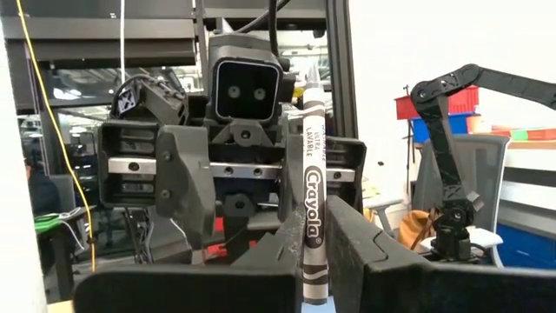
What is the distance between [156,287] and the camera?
3.6 centimetres

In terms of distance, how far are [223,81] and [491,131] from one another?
2.29 metres

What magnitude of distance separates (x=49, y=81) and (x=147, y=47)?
1.02 m

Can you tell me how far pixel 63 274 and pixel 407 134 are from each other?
309.8 centimetres

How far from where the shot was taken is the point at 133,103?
456 mm

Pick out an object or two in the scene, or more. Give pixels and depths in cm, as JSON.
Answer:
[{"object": "grey crayon", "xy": [314, 191], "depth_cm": 10.0}]

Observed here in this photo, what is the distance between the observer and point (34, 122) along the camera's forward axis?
2663 mm

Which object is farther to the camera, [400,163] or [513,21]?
[400,163]

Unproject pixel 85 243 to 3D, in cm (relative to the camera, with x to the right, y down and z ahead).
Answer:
(-138.5, 59.4, 198.2)

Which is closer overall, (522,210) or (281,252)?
(281,252)

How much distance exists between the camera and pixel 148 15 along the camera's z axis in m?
2.67

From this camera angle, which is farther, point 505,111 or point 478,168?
point 505,111

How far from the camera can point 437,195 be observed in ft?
4.70

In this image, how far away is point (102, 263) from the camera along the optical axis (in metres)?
2.57

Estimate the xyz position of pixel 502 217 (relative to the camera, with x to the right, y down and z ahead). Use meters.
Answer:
(1.648, 0.432, 2.063)

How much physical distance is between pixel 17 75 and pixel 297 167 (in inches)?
132.82

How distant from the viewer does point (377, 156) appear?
114.01 inches

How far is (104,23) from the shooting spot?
99.92 inches
